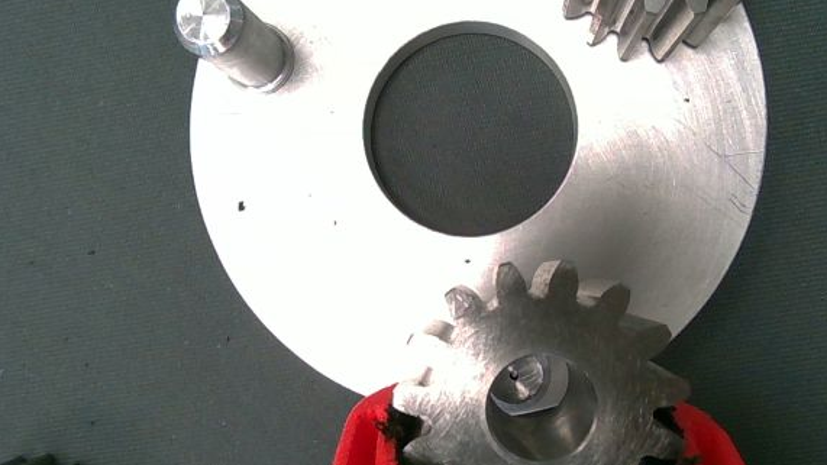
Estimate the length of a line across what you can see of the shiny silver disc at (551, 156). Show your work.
Real size ≈ 13.5 cm
Edges: (191, 156), (762, 156)
Size in pixels = 762 − 191 = 571 px
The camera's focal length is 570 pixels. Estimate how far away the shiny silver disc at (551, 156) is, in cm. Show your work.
Distance from the camera = focal length × real size ÷ size in pixels = 570 × 13.5 ÷ 571 = 13.5 cm
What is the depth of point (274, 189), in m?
0.14
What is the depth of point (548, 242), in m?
0.13
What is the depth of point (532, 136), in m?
0.14
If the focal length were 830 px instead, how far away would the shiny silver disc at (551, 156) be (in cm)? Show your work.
Distance from the camera = focal length × real size ÷ size in pixels = 830 × 13.5 ÷ 571 = 19.6 cm
